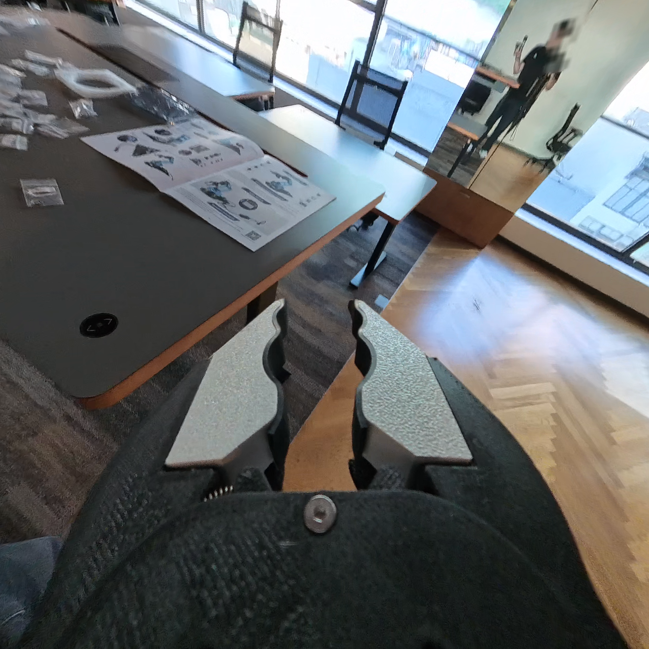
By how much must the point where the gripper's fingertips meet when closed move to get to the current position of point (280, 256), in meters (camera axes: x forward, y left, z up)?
(0.306, 0.073, 0.102)

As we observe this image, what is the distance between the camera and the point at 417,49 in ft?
8.927

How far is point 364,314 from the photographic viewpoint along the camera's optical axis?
118 mm

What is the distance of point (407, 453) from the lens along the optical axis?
0.211ft

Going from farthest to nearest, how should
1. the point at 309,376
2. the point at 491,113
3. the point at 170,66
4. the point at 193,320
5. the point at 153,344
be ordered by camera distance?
1. the point at 491,113
2. the point at 309,376
3. the point at 170,66
4. the point at 193,320
5. the point at 153,344

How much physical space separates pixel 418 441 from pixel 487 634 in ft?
0.106

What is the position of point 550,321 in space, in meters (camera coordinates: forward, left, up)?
(2.405, -1.996, 0.025)

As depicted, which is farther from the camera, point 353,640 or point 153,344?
point 153,344

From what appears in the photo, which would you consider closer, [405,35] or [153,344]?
[153,344]

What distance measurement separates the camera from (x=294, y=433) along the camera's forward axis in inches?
51.40

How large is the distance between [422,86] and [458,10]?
1.811 feet

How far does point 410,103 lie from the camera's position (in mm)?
3013

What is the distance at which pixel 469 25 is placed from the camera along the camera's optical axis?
2458mm

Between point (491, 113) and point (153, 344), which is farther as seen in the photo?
point (491, 113)

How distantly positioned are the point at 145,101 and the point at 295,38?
3.840 m

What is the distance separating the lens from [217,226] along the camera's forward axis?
1.518ft

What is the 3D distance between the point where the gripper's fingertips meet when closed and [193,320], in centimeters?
25.2

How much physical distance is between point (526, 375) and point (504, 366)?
16.7cm

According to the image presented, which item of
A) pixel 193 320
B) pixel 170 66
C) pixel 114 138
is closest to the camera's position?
pixel 193 320

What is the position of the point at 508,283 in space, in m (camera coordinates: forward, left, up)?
(2.606, -1.758, 0.390)

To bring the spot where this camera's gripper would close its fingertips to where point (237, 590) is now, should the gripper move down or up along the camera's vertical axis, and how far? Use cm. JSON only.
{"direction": "down", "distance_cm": 5.4}

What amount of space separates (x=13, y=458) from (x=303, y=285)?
1540 mm

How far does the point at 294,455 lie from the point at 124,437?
0.704m

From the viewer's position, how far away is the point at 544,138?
214.0 cm

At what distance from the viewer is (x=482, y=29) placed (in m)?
2.429

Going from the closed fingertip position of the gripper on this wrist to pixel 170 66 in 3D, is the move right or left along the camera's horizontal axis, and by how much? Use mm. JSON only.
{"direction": "left", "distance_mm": 477}

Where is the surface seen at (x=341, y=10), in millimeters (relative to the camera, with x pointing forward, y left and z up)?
(2838, -181, 3268)
